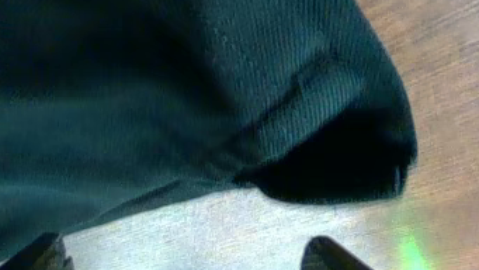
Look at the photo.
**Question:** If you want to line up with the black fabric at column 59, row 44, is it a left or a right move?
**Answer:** Left.

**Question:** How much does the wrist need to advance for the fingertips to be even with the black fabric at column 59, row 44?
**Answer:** 2.0 centimetres.

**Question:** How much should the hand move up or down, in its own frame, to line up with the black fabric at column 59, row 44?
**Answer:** Up by 4.0 centimetres.

